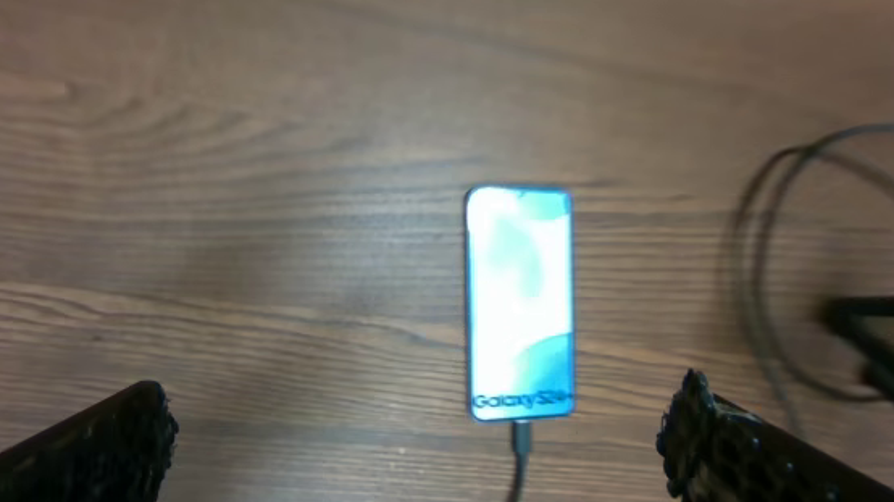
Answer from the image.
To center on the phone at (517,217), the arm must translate right.
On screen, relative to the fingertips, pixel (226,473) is lower.
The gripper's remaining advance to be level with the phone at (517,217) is 26 centimetres.
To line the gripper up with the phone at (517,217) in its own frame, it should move 6 centimetres right and 8 centimetres down.
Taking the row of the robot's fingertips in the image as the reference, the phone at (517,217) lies above it.
